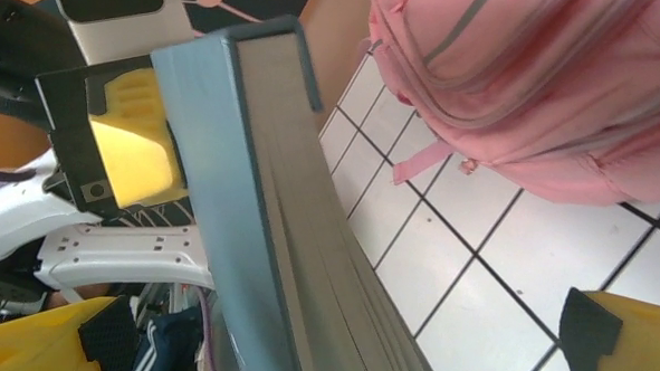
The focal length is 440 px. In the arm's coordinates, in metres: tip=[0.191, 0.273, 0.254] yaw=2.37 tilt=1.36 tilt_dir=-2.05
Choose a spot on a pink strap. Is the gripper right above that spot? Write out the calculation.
Pink strap: pixel (422, 157)
Spot straight below the gripper: below the image
Error right in the image ≈ -0.163 m
Error up in the image ≈ 0.294 m
Image right, in the arm's axes = (cos(yaw), sin(yaw)) = (cos(2.37), sin(2.37)) = (-0.717, 0.697)
Image up, in the arm's axes = (-sin(yaw), cos(yaw)) = (-0.697, -0.717)
Move = error right × image right + error up × image up = -0.163 × (-0.717, 0.697) + 0.294 × (-0.697, -0.717) = (-0.088, -0.324) m
New position = tip + move = (0.191, 0.273) + (-0.088, -0.324) = (0.103, -0.051) m
Distance to move = √((-0.088)² + (-0.324)²) = 0.336 m
Lined up (within 0.02 m)? 0.336 ≥ 0.02, so no
